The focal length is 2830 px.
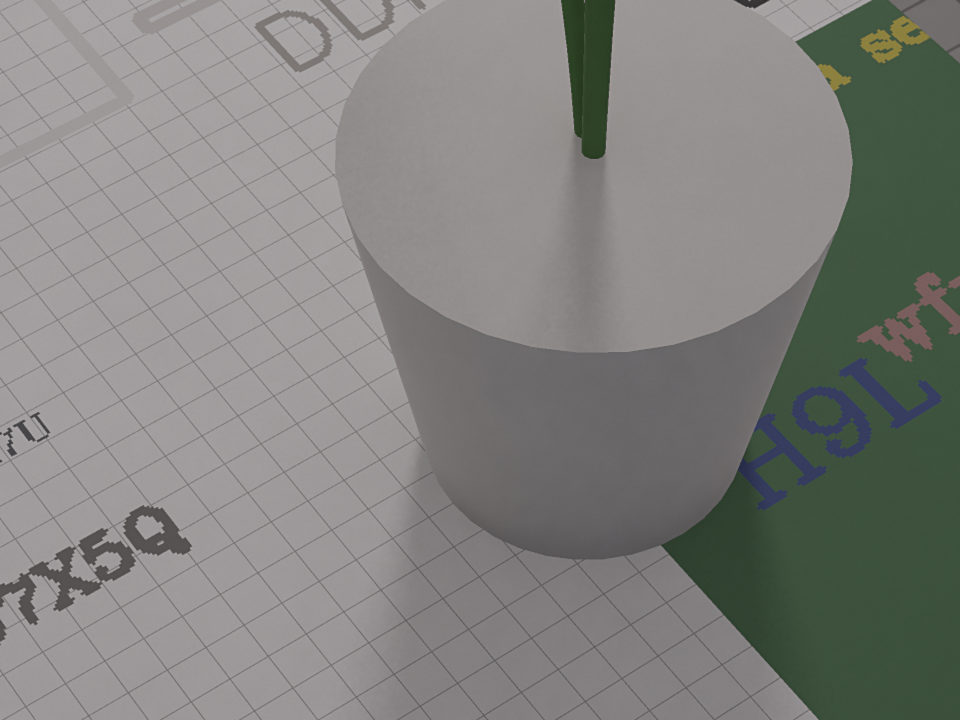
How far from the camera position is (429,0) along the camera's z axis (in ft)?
2.02

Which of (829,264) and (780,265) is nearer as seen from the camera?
(780,265)

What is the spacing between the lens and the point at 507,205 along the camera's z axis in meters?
0.47

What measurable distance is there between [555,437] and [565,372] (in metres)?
0.02

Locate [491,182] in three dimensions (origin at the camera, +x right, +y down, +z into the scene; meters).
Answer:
(0.002, -0.030, 0.478)

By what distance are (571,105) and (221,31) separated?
0.474 feet

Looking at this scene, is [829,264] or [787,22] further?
[787,22]

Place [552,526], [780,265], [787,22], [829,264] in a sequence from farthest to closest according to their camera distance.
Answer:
[787,22], [829,264], [552,526], [780,265]

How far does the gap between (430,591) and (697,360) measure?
0.09 metres

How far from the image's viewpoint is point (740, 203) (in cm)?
47.4

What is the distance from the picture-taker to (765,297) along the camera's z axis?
18.17 inches

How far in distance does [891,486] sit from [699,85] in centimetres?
9.3

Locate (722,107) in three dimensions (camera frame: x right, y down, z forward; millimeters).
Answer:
(42, -44, 488)

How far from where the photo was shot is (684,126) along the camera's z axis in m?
0.48

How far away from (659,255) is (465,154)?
39 millimetres

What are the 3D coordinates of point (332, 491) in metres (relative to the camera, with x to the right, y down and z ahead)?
(-0.028, 0.025, 0.536)

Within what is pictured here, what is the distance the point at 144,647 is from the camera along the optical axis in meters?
0.52

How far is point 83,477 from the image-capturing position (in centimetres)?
53.8

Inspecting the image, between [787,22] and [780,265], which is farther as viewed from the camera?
[787,22]

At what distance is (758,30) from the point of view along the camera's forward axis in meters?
0.50

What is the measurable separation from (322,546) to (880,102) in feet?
0.53

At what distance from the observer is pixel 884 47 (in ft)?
1.99

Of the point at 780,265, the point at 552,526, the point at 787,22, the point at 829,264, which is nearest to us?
the point at 780,265
